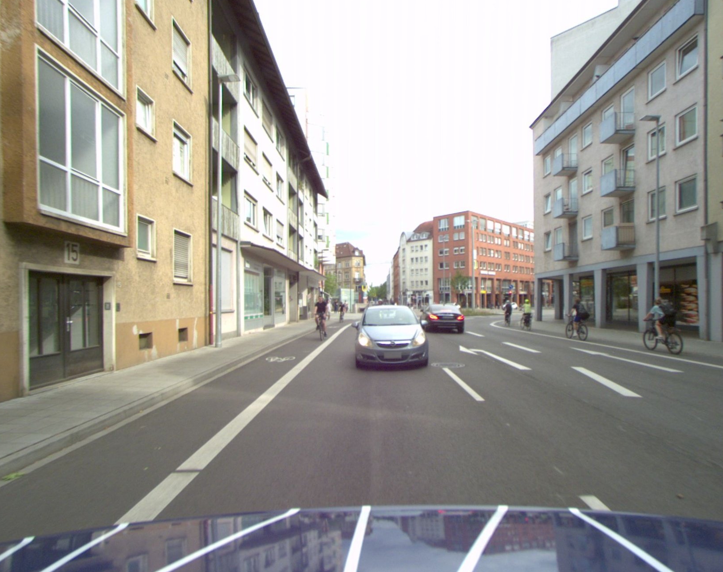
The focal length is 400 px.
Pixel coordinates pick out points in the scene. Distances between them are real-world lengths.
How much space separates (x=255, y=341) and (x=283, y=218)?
38.0ft

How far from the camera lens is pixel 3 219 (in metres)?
5.82

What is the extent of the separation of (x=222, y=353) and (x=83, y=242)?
229 inches

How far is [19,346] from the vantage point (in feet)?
19.9

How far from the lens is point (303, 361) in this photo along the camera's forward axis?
11317 mm

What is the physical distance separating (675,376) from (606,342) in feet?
31.4

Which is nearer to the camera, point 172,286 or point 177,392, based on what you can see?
point 177,392

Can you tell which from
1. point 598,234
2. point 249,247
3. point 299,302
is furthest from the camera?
point 299,302

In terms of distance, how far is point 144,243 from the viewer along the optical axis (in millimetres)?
9819

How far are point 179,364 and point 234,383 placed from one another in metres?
2.62

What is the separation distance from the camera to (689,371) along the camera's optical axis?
9.97m

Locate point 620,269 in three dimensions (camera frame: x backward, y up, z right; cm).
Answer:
(-2107, 82, 1357)

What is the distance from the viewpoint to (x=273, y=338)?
17.3 meters

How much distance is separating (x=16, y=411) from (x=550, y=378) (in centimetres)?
954

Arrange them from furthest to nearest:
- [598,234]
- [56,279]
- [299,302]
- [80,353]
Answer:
[299,302] → [598,234] → [80,353] → [56,279]

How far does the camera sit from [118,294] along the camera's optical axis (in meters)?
8.62

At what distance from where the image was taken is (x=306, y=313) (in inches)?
1369

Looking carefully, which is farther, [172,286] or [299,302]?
[299,302]

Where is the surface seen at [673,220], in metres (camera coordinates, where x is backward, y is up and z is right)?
(-17.41, 2.78, 13.44)

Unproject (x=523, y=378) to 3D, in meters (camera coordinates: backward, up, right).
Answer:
(-8.60, -2.01, 3.49)

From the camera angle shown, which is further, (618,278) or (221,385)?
(618,278)

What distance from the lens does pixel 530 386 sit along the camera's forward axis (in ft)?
25.4

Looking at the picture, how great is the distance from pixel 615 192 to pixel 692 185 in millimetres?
3562
